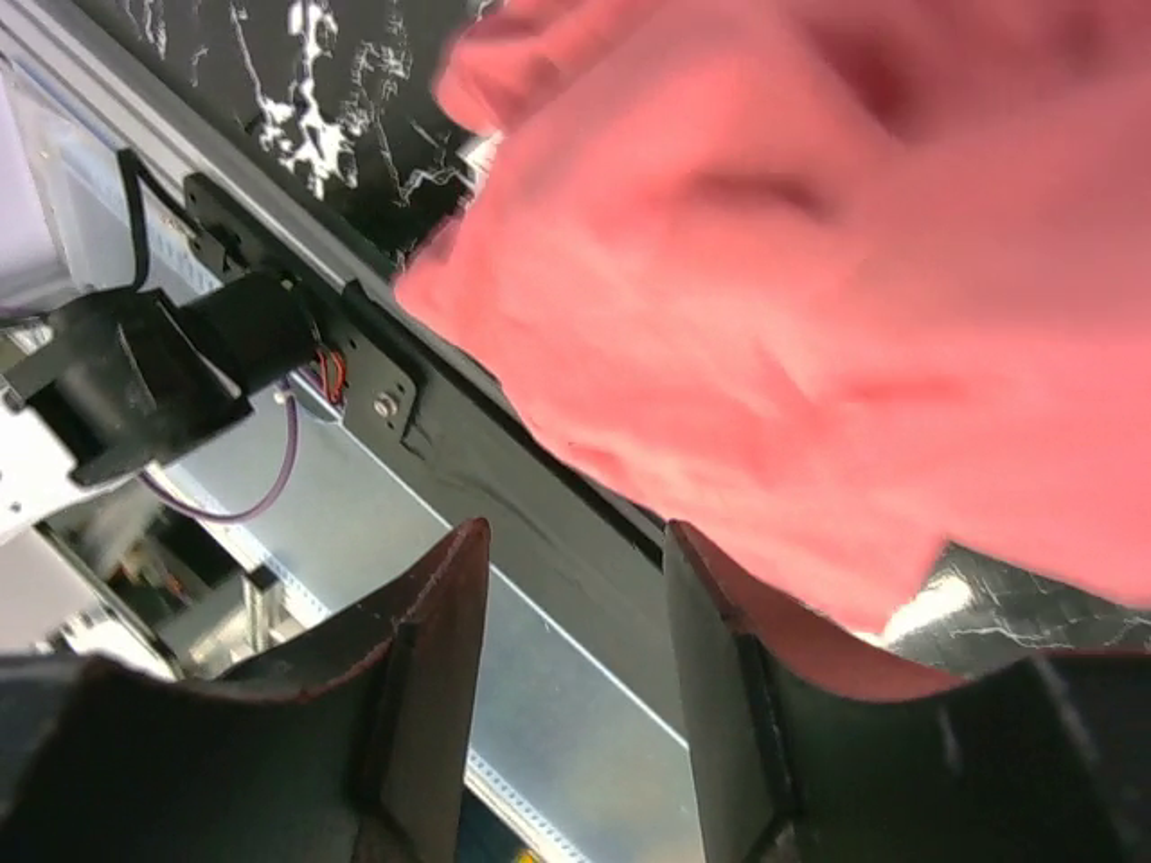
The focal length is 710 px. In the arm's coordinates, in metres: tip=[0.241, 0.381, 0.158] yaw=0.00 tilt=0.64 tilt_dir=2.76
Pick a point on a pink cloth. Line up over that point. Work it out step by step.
Pink cloth: at (889, 331)
Where the gripper would land: (768, 333)
Error right in the image ≈ 0.034 m
Error up in the image ≈ 0.009 m
Image right, in the arm's axes = (cos(yaw), sin(yaw)) = (cos(0.00), sin(0.00)) = (1.000, 0.000)
Image up, in the arm's axes = (-sin(yaw), cos(yaw)) = (0.000, 1.000)
Move = error right × image right + error up × image up = 0.034 × (1.000, 0.000) + 0.009 × (0.000, 1.000) = (0.034, 0.009) m
Goal = tip + move = (0.241, 0.381) + (0.034, 0.009) = (0.275, 0.390) m
Length of the move = √(0.034² + 0.009²) = 0.035 m
Already lined up (within 0.02 m)? 0.035 ≥ 0.02, so no
